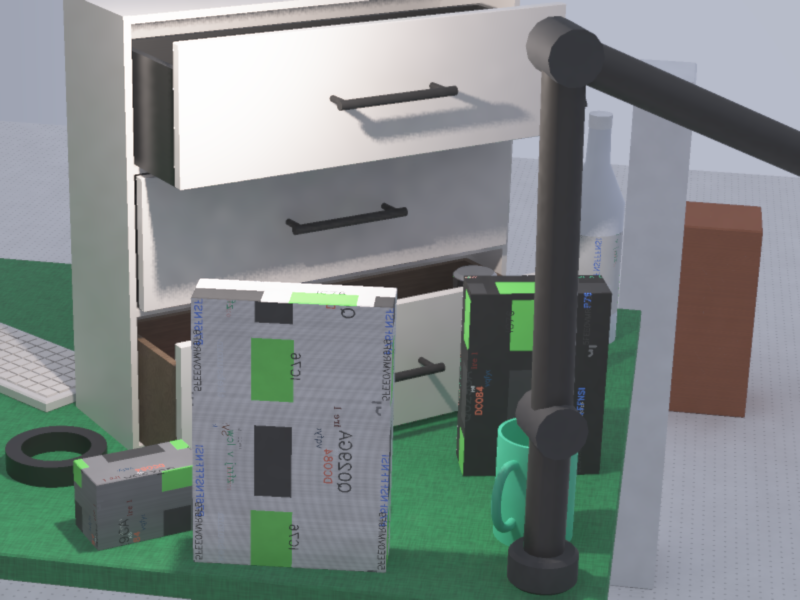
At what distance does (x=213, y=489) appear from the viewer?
72.40 inches

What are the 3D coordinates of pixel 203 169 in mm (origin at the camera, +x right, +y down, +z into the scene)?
(-200, -133, 1924)

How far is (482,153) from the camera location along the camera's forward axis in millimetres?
2232

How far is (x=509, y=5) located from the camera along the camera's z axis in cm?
221.5

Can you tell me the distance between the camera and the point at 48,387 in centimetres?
223.2

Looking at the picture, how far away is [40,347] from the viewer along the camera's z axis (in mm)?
2350

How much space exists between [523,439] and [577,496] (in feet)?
0.40

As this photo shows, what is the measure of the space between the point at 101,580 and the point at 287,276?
43.7cm

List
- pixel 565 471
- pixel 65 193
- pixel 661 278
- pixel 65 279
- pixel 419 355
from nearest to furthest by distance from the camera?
pixel 565 471 → pixel 419 355 → pixel 65 279 → pixel 661 278 → pixel 65 193

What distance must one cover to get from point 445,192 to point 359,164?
0.429ft

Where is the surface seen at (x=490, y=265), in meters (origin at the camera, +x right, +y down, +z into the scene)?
(0.112, -0.043, 2.337)

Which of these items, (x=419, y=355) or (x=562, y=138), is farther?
(x=419, y=355)

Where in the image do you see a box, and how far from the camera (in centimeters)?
(134, 494), 188.4 centimeters

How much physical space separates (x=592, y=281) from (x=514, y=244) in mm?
3779

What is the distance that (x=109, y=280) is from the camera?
2.08 m

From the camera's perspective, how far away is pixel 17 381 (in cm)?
224.4

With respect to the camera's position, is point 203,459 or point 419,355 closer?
point 203,459

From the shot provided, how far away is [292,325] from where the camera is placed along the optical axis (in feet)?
5.82
